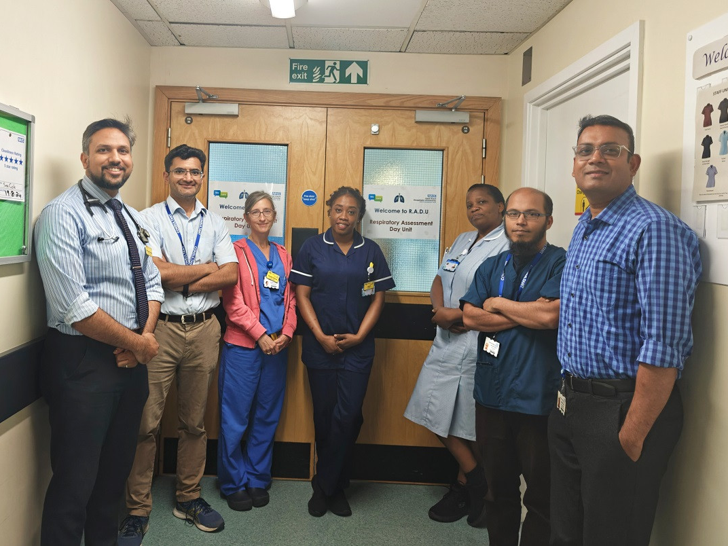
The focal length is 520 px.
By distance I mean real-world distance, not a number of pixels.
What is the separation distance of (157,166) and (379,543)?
8.12ft

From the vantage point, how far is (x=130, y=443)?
217cm

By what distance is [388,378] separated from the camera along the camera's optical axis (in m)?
3.28

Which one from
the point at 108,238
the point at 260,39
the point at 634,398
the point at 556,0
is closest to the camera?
the point at 634,398

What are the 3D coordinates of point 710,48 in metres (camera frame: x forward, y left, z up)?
(1.57, -1.04, 0.68)

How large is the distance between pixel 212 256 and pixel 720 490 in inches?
89.7

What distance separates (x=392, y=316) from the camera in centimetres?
326

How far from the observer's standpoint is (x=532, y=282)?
6.72 ft

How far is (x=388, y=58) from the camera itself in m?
3.24

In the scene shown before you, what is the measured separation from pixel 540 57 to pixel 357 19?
1016 mm

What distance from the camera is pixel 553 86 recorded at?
267cm

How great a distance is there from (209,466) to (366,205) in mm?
1887

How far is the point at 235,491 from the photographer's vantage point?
2883mm

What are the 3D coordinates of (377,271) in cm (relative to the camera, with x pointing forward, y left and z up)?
(292, -8, 1)

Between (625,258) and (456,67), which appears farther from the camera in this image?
(456,67)

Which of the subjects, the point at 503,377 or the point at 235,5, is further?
the point at 235,5

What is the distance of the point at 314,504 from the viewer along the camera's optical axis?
281 cm

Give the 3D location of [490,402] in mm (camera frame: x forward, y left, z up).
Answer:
(2058, -499, -510)

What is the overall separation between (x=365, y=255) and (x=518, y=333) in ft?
3.59

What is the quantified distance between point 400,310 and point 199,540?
5.43ft

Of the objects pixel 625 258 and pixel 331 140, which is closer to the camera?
pixel 625 258

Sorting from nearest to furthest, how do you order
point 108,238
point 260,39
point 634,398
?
point 634,398 → point 108,238 → point 260,39

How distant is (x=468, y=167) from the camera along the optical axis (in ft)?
10.7
